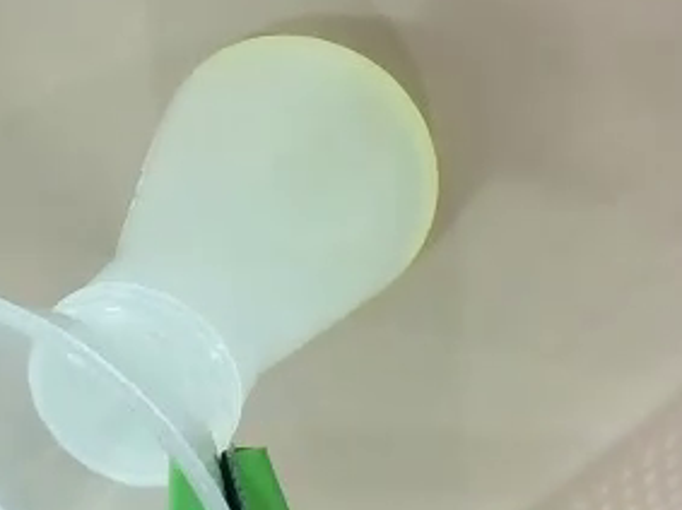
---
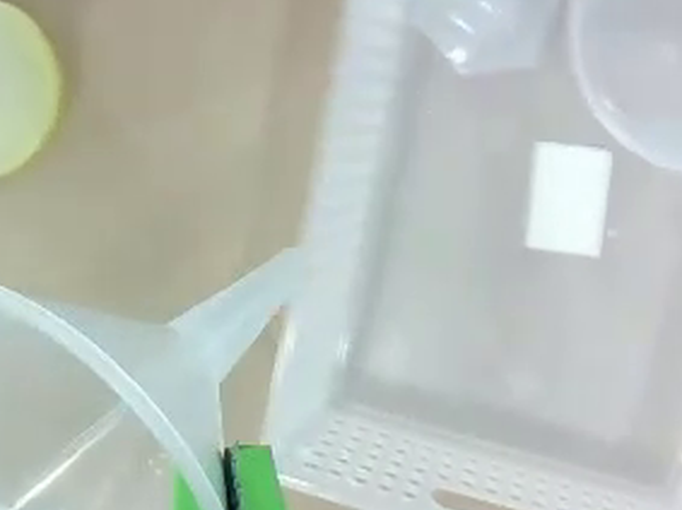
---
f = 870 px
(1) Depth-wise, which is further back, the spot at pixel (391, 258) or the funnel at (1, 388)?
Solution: the spot at pixel (391, 258)
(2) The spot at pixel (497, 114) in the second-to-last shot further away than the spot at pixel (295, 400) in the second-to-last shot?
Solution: no
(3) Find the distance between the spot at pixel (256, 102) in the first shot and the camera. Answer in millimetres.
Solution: 282 mm
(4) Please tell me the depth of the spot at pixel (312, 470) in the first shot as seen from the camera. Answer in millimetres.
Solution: 379 mm
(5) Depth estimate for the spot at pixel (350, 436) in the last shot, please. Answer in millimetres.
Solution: 429 mm
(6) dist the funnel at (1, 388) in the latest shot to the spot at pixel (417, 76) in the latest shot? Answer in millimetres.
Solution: 297 mm
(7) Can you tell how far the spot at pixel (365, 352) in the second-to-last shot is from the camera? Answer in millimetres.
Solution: 351 mm
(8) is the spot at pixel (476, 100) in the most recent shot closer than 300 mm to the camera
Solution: no
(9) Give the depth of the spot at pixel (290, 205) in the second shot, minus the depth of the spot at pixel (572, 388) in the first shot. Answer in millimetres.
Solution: 106 mm
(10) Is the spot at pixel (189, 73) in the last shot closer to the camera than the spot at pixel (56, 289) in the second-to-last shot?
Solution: no
